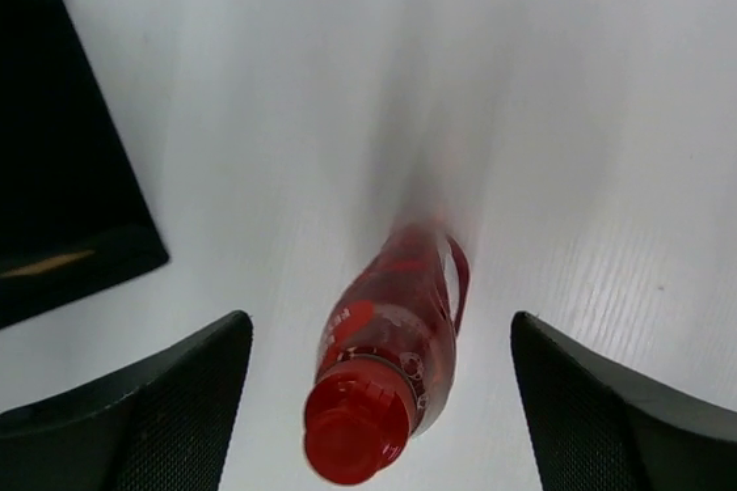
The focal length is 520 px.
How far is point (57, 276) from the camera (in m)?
0.350
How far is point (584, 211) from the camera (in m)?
0.305
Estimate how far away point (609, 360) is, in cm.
10.7
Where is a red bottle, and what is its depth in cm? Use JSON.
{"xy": [387, 348], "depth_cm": 15.1}
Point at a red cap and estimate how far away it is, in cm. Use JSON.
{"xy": [356, 409], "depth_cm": 12.8}
